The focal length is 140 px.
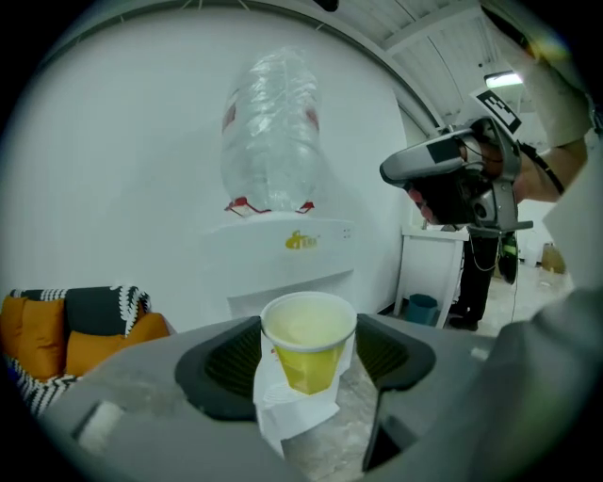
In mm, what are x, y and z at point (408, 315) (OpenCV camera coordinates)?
(780, 548, 857)

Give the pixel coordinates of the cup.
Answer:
(308,340)

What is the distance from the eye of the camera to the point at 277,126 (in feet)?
0.731

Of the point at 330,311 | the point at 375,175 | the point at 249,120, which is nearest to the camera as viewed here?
the point at 330,311

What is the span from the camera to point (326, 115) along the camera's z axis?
0.650 metres

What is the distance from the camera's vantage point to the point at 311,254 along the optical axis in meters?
0.228

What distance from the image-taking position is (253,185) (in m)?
0.253

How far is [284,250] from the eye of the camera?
20.5 centimetres

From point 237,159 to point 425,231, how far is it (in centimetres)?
125.2

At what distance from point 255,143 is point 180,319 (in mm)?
686

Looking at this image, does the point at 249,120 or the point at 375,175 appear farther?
the point at 375,175

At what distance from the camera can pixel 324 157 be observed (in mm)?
668

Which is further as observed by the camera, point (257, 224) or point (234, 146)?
point (234, 146)

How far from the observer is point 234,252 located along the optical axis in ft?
0.570

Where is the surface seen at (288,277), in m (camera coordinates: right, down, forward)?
(-0.024, 0.053, 0.213)

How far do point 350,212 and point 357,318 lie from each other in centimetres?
74.6

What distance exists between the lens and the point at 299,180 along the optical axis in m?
0.288

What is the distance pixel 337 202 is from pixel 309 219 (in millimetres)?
563
